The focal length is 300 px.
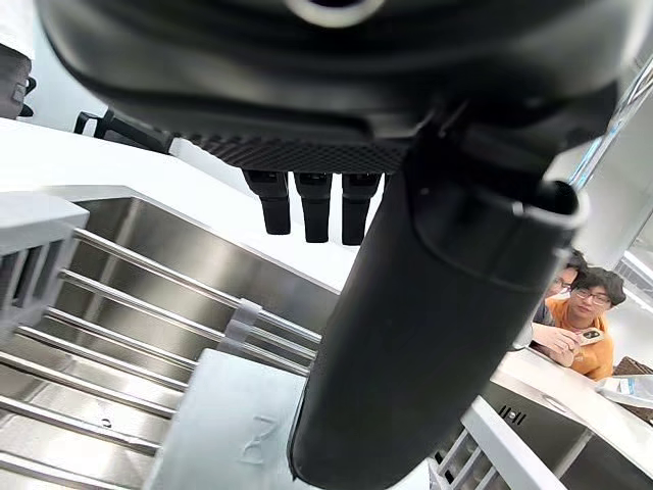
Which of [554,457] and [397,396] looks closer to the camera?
[397,396]

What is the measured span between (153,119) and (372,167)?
0.148 feet

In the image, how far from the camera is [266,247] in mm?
403

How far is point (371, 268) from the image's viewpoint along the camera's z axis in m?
0.061

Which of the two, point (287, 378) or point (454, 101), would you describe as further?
point (287, 378)

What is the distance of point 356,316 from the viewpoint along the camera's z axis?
2.51 inches

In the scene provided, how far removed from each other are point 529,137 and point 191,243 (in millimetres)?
355

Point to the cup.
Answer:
(235, 439)

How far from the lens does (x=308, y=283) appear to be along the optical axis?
372 millimetres

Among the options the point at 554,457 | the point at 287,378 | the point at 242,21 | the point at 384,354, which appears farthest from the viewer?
the point at 554,457

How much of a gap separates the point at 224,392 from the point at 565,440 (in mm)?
538

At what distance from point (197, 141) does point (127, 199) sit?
31.6 centimetres

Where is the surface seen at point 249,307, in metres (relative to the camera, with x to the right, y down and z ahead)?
(-0.072, 0.038, 0.243)

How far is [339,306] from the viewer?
72mm

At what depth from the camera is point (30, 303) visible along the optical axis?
0.189 m

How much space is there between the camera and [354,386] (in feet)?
0.217

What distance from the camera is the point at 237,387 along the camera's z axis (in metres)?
0.137

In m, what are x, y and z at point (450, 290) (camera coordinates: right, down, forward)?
(0.019, 0.005, 0.053)
